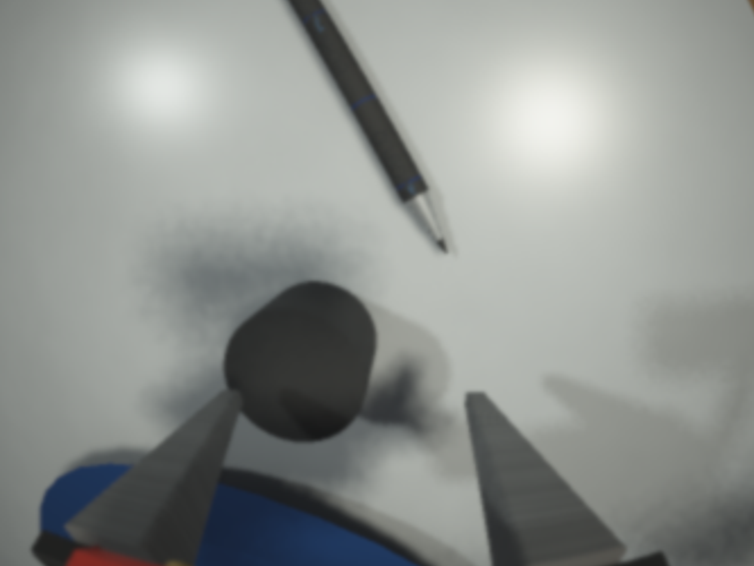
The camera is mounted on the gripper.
(1) how far forward must the claw go to be level with the pen seen at (358, 96)
Report lengths in mm.
Solution: Approximately 51mm.
(2) In the wrist camera image, what side-to-side and up-down translation aligns the tool tip with the cylinder seen at (304, 363), in mm?
Solution: 13mm left, then 2mm up.
(3) left shift needed to align gripper with point (200, 139)?
Solution: Yes.
(4) Is the arm lined up on the pen seen at (358, 96), give or take 38mm?
Solution: No.
(5) From the jaws, how far left or right is point (589, 290), in mm?
Solution: 78mm right.
(6) tell me up or down in the wrist image to point at point (39, 254)
Solution: Up.
(7) My fingers vs point (39, 254): how far apart, left to right, in mm?
Solution: 145mm left.
